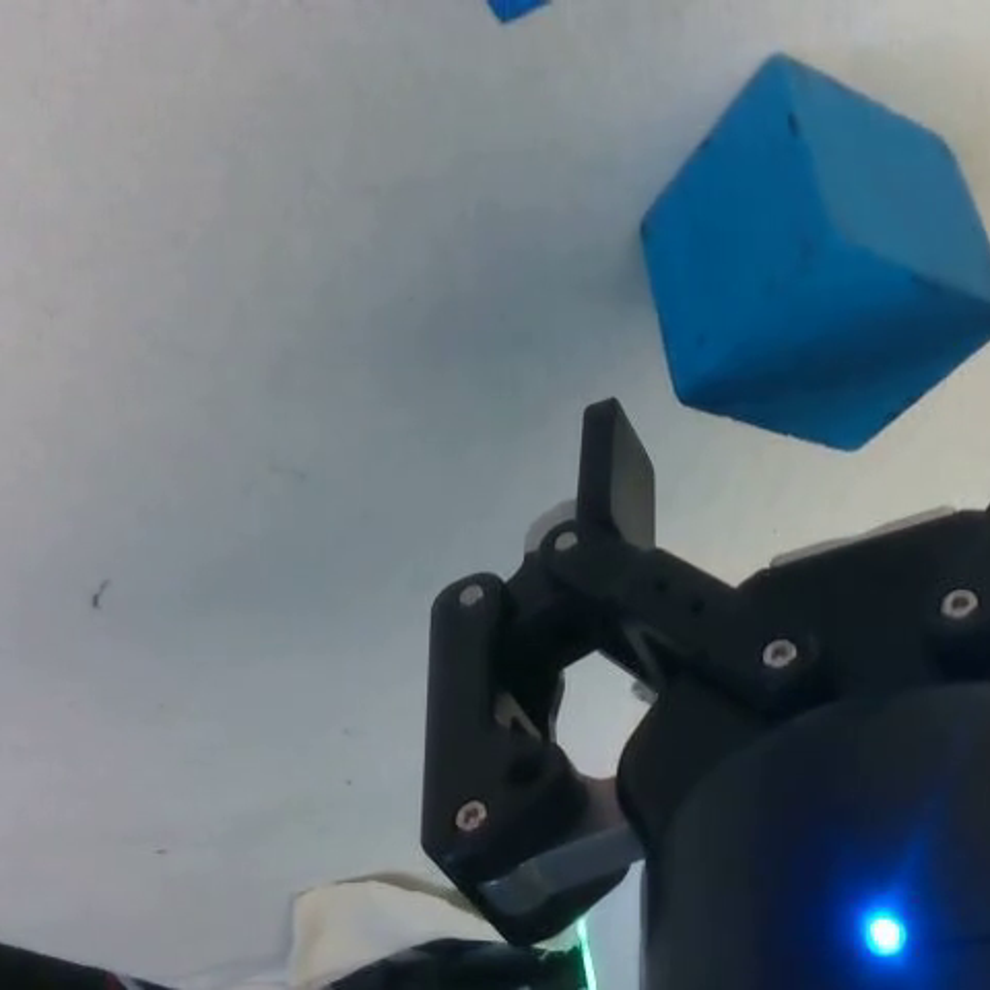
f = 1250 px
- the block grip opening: 6.7 centimetres
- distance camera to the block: 21.5 centimetres
